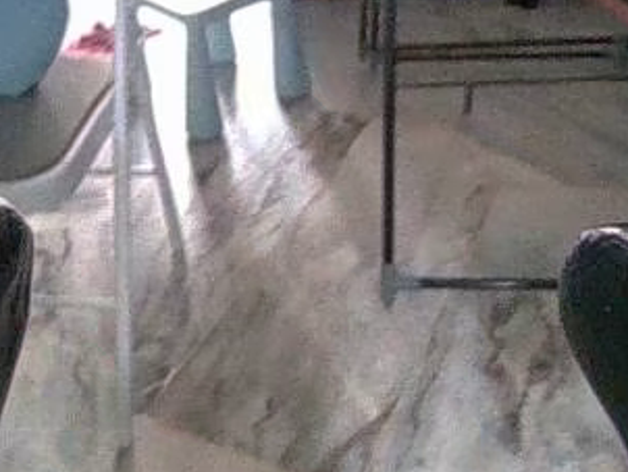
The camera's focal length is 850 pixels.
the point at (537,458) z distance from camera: 1051 mm
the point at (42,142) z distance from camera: 912 mm
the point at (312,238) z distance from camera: 1415 mm
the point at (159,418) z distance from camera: 1113 mm
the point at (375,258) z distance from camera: 1364 mm
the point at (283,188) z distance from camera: 1531 mm
